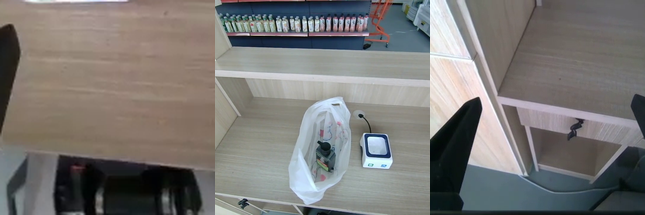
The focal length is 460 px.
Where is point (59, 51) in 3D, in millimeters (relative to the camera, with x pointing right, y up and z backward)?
(-41, 51, -418)

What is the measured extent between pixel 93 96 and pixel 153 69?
6.1cm

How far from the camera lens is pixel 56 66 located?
0.421 meters

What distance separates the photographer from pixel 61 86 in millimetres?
422

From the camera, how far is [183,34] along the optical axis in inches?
14.75

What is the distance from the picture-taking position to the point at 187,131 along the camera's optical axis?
15.20 inches

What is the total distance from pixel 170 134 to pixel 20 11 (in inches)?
6.93

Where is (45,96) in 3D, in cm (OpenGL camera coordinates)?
(-5.4, 1.1, -43.0)

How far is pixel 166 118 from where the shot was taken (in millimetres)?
391

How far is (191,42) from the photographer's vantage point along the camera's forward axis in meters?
0.373

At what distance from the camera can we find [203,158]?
38.5 centimetres

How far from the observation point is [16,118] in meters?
0.443

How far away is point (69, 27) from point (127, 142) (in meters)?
0.114

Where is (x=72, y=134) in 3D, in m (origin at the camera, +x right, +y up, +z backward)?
(-0.030, -0.023, -0.425)

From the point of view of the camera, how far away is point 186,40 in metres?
0.374

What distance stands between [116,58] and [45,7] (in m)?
0.080
